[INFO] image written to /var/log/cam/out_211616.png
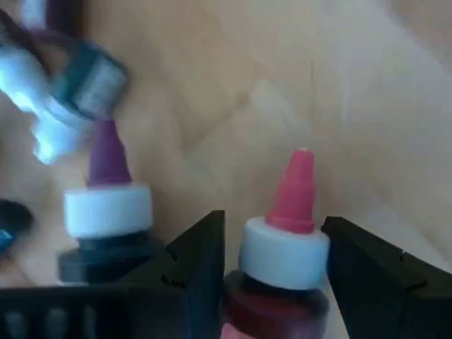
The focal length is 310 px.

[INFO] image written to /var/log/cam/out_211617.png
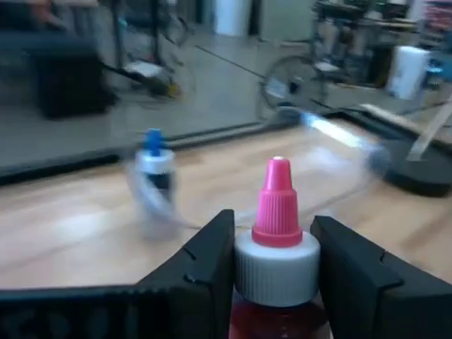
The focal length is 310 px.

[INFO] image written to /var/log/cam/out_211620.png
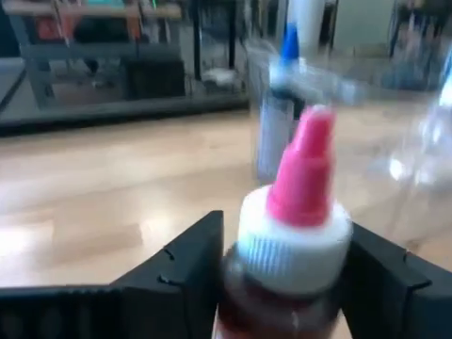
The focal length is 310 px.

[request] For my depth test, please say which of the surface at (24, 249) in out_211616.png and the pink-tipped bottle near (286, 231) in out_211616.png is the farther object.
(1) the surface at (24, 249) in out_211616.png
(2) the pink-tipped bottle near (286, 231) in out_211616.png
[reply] 1
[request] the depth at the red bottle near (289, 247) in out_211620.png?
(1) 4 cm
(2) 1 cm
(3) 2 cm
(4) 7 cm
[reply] 4
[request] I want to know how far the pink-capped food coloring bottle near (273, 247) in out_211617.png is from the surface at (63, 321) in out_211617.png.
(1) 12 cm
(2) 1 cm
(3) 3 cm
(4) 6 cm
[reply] 4
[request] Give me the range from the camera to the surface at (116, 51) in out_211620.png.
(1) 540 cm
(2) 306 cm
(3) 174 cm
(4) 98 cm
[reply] 2
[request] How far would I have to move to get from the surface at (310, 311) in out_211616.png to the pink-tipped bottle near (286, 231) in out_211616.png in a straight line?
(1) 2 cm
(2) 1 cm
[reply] 1
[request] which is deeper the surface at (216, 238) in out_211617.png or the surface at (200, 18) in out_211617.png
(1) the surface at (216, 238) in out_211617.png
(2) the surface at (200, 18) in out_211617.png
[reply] 2
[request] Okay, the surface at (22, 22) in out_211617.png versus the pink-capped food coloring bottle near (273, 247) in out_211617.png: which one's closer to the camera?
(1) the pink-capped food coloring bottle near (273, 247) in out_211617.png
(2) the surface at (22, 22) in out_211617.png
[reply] 1
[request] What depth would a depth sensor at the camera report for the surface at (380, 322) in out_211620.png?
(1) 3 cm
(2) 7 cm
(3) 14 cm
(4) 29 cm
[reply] 2
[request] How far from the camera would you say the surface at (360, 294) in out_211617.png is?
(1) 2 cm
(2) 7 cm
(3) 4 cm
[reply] 2
